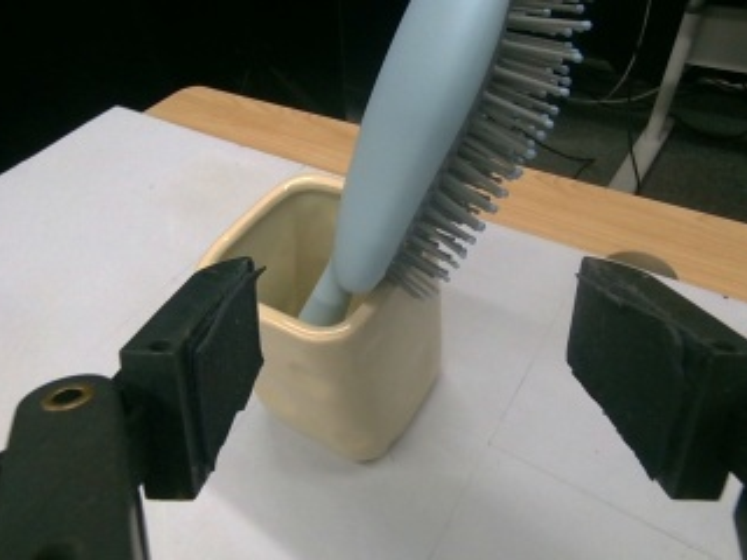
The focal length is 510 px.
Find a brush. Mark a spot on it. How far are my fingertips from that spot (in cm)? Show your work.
Where the fingertips would meet: pixel (415, 309), depth: about 11.2 cm
Brush: pixel (472, 82), depth: about 12.0 cm
Ahead = object depth - fingertip depth = 12.0 - 11.2 = 0.8 cm
Right of the fingertips: about 1.4 cm
Down from the fingertips: about -5.3 cm
Total distance = sqrt(ahead^2 + right^2 + down^2) = sqrt(0.8^2 + 1.4^2 + (-5.3)^2) = 5.5 cm
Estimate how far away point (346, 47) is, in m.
1.670
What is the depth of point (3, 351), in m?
0.330
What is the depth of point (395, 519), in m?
0.232
